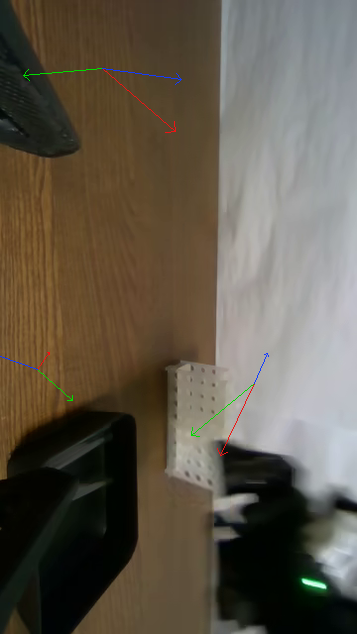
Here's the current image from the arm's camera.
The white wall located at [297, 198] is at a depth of 54.1 centimeters.
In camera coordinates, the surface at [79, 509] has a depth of 34.9 centimeters.
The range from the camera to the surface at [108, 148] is 35.0 centimeters.
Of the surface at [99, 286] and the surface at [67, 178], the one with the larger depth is the surface at [99, 286].
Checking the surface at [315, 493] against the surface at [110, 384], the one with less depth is the surface at [110, 384].
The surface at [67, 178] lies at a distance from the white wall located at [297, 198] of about 39.3 centimeters.
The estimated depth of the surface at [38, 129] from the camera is 8.4 centimeters.
